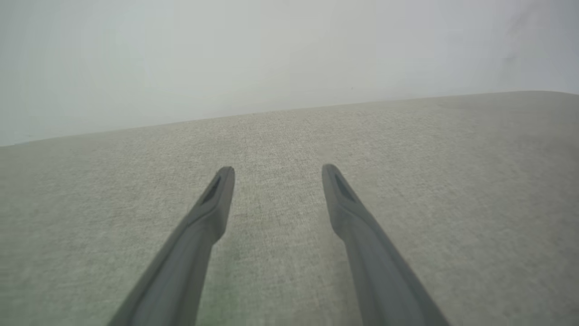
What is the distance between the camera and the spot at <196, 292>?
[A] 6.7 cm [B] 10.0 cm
A
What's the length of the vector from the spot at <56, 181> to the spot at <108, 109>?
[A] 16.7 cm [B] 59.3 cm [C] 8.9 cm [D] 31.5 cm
D
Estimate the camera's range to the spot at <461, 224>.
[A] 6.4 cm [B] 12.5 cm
B
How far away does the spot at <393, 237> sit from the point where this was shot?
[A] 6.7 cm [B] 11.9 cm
B
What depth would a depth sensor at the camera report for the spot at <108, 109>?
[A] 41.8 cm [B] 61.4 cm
A
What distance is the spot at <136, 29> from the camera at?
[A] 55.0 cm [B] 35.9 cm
B
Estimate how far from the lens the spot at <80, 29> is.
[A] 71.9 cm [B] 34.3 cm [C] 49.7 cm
B
